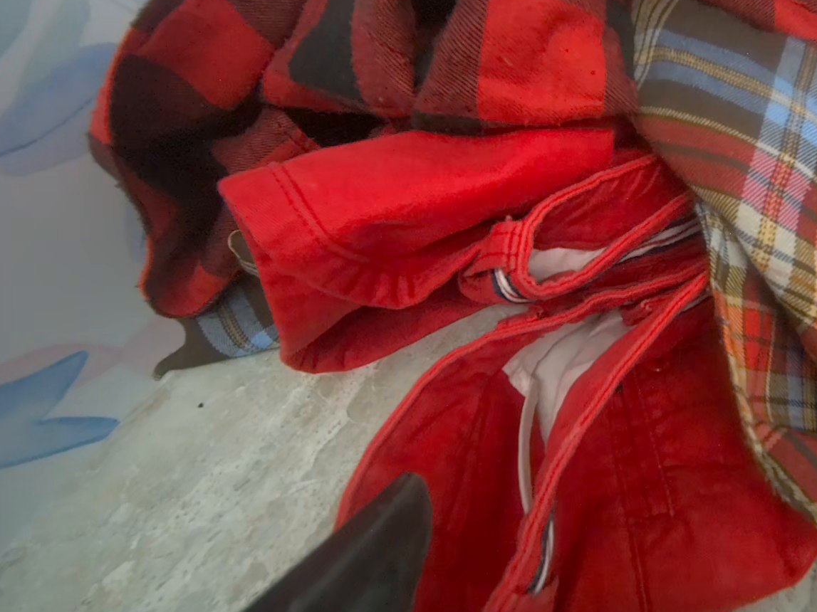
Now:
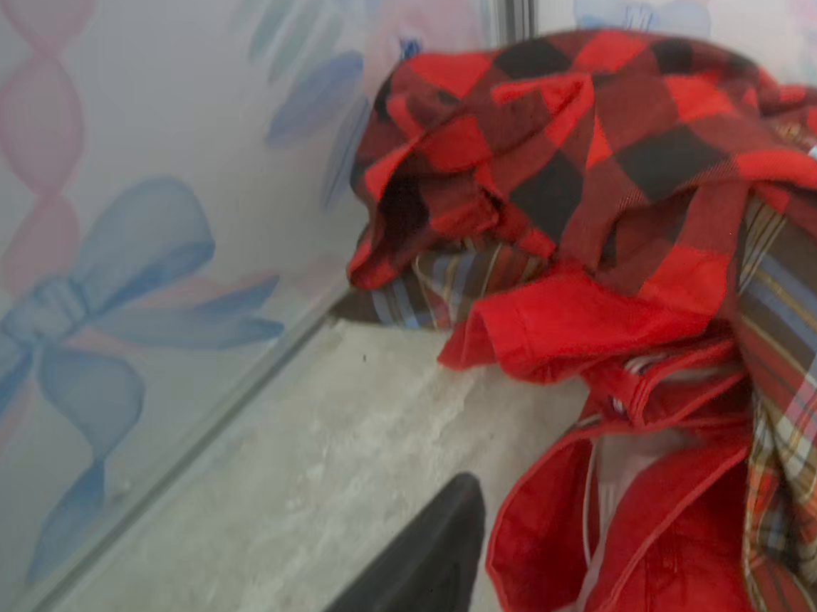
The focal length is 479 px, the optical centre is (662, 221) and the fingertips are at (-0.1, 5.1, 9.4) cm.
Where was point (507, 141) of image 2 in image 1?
[280, 15]
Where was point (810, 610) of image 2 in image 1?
out of view
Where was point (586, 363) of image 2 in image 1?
[453, 257]
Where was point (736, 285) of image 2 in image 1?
[630, 71]
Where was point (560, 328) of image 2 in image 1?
[368, 187]
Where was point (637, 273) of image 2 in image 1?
[460, 64]
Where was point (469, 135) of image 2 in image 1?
[223, 22]
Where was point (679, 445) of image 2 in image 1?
[626, 332]
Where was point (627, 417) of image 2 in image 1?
[518, 293]
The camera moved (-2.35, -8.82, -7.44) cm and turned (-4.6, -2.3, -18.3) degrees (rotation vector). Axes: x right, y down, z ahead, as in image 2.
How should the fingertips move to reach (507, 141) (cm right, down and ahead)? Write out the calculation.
Same point in image 1: (280, 15)
Lens distortion: small
Without the rotation = (280, 15) rotated by (4.6, 2.3, 18.3) degrees = (383, -136)
Disparity in y = -136 - 141 = -277 px
Pixels from centre = -136 - 221 = -357 px
Depth = (focal length · move down - pixels from centre · move ahead) / disparity = (479 · (-8.82) - (-357) · (-7.44)) / (-277) = (-4224.78 - 2656.08) / (-277) = -6880.86 / (-277) = 24.8 cm
Right of the camera ≈ -8.0 cm
Down from the camera ≈ -3.9 cm
Offset = (right, down, depth) - fingertips = (-8.0, -3.9, 24.8) - (-0.1, 5.1, 9.4) = (-7.9, -9.0, 15.4) cm
If I closed now, would that point be between the fingertips? no
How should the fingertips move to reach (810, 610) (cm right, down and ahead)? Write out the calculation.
Same point in image 1: out of view, so can't triangulate
Depth ≈ 21.4 cm
Right of the camera ≈ 6.6 cm
Down from the camera ≈ 16.3 cm
Offset = (right, down, depth) - fingertips = (6.6, 16.3, 21.4) - (-0.1, 5.1, 9.4) = (6.7, 11.2, 12.0) cm
If I closed now, would that point be between the fingertips? no
